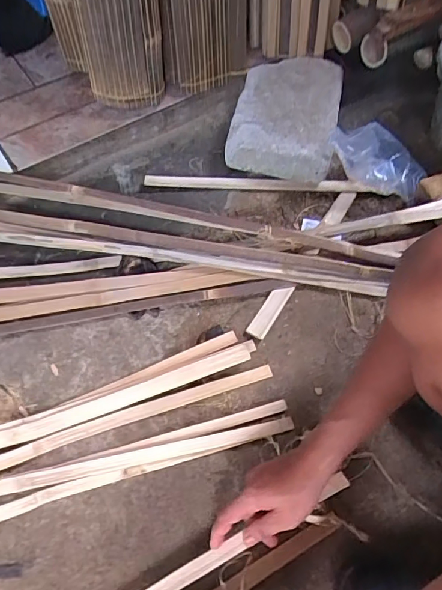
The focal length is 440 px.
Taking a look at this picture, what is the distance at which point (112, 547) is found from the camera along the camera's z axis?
22.08 inches

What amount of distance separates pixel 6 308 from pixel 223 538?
0.474 meters

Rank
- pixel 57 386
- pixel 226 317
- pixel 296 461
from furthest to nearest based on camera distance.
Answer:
pixel 226 317
pixel 57 386
pixel 296 461

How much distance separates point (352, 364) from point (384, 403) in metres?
0.191

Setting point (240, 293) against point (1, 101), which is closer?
point (240, 293)

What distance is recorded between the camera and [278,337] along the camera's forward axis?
70.5 cm

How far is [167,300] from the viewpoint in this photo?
2.390ft

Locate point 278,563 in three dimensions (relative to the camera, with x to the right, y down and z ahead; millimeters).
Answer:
(72, 333, 547)

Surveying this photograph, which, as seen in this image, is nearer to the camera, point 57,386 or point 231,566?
point 231,566

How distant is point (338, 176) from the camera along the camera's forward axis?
92.3 centimetres

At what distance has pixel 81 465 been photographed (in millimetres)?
597

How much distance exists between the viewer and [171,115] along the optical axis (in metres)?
0.924

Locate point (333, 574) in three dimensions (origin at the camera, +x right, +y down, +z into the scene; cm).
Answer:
(13.8, 34.2, 54.1)

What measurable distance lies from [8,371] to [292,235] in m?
0.503

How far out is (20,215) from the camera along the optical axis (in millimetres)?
741

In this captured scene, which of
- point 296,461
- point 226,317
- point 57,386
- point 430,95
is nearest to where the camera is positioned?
point 296,461

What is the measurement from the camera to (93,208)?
30.80 inches

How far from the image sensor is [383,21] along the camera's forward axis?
0.850 m

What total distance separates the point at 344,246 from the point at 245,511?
44.9 centimetres

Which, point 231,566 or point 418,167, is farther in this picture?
point 418,167

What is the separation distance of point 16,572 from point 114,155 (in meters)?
0.716

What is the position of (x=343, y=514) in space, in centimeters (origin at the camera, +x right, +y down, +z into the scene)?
(16.2, 28.9, 58.1)

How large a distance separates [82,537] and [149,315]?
0.321 meters
